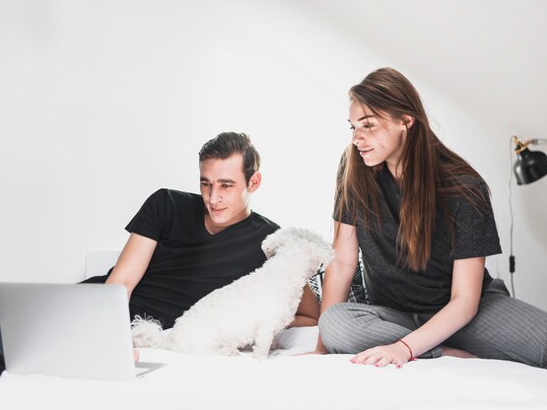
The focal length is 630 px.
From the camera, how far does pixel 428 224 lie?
1.65 meters

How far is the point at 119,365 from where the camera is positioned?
1.12 m

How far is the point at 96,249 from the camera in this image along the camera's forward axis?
2.59m

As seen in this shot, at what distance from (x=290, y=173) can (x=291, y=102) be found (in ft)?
1.02

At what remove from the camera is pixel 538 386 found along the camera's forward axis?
116 cm

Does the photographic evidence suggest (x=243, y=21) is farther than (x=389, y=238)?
Yes

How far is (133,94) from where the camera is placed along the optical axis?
263 centimetres

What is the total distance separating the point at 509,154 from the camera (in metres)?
2.84

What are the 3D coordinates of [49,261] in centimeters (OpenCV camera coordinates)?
(-91, 23, 257)

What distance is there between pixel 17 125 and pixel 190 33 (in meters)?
0.81

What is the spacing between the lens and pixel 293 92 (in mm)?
2706

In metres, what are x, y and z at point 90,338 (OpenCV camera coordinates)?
(-0.33, 0.24, 1.14)

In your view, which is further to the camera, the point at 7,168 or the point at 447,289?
the point at 7,168

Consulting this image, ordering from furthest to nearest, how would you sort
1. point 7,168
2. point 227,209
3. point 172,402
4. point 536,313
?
point 7,168 > point 227,209 > point 536,313 > point 172,402

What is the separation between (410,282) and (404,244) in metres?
0.11

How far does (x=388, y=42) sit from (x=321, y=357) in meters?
1.73

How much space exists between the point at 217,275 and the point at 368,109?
0.66 metres

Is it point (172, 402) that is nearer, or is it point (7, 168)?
point (172, 402)

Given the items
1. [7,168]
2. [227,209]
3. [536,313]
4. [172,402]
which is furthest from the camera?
[7,168]

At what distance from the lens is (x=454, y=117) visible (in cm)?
280

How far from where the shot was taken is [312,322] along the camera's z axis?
73.9 inches

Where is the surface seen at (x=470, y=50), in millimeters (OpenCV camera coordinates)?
(871, -682, 2791)

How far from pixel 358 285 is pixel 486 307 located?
0.52 meters
